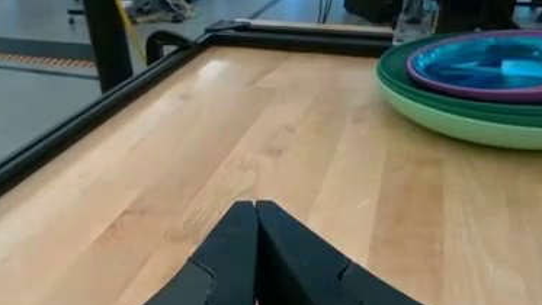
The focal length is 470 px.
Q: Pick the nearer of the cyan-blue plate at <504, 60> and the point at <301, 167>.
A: point at <301, 167>
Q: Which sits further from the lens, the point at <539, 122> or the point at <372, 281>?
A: point at <539, 122>
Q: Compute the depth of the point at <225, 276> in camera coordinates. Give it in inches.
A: 2.7
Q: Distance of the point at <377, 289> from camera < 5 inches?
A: Yes.
